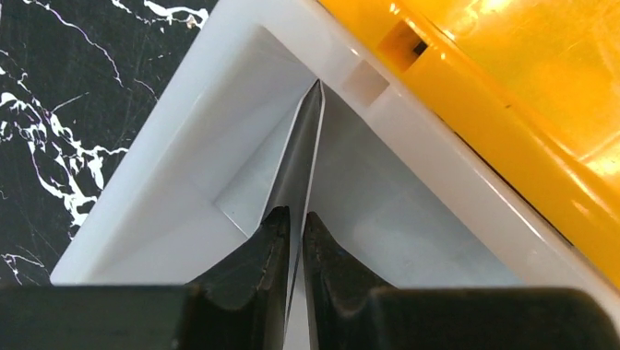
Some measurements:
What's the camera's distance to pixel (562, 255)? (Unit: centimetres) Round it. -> Looks like 7 centimeters.
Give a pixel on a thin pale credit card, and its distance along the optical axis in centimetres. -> (303, 148), 14 centimeters
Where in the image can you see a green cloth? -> I don't see any green cloth in this image.
